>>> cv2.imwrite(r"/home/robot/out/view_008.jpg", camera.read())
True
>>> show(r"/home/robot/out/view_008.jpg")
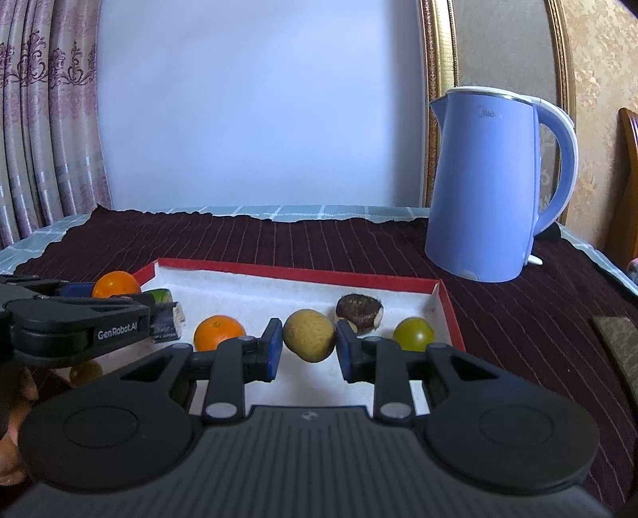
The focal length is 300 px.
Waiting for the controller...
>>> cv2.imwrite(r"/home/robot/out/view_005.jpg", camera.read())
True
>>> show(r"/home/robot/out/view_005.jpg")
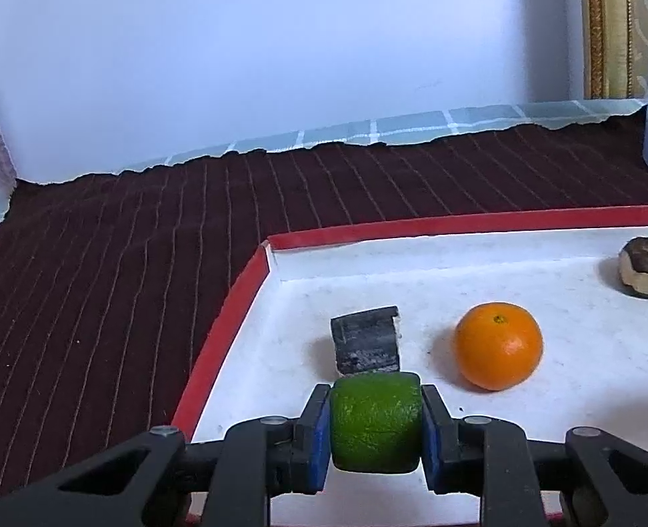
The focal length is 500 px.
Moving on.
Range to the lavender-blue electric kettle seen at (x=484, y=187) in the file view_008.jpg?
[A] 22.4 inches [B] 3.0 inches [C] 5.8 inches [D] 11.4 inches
[D]
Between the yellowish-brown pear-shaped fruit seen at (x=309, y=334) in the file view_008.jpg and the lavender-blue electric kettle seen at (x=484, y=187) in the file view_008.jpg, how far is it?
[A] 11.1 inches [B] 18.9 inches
[A]
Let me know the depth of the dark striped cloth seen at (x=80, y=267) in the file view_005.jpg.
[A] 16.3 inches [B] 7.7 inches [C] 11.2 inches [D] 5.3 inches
[A]
